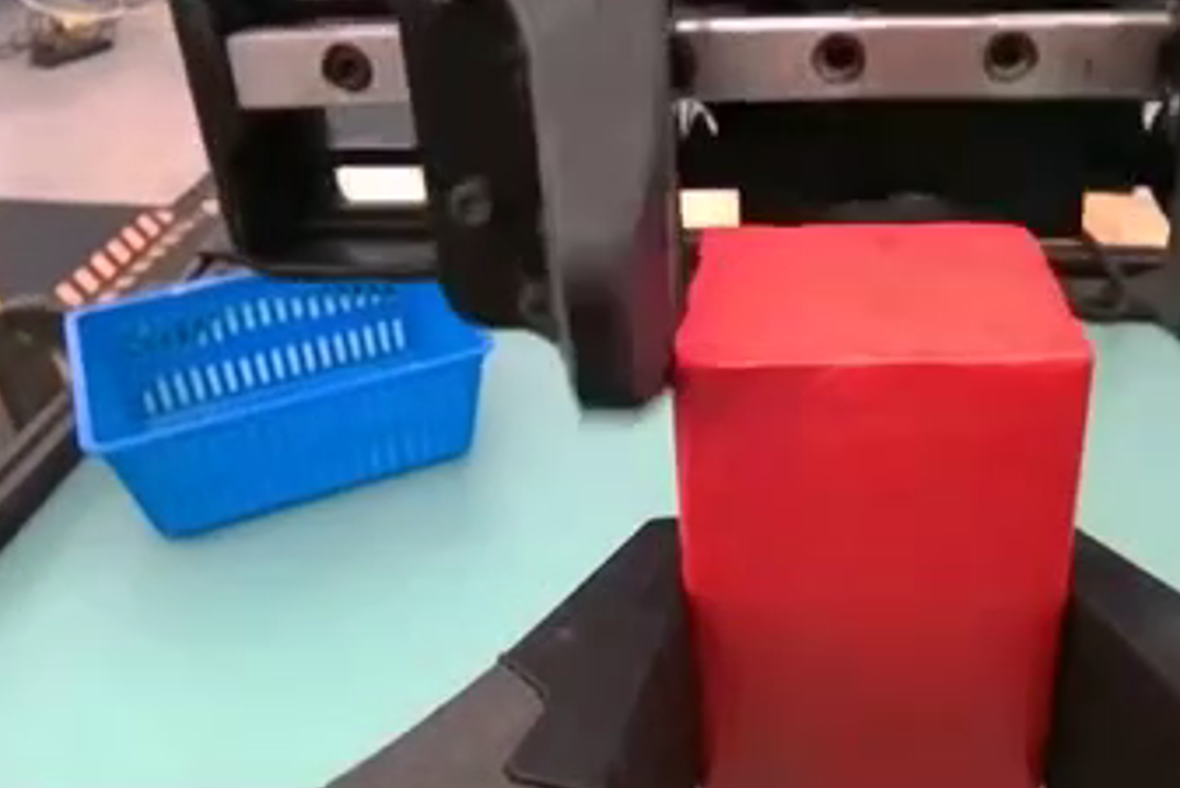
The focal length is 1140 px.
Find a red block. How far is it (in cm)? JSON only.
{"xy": [880, 348], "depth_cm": 8.5}
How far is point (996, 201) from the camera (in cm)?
16.5
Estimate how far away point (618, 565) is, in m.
0.097
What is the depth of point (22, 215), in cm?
251.3
